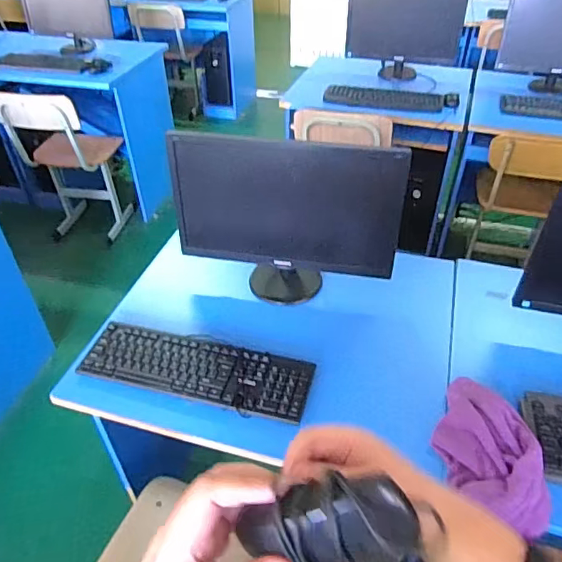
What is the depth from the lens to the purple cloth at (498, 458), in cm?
78.1
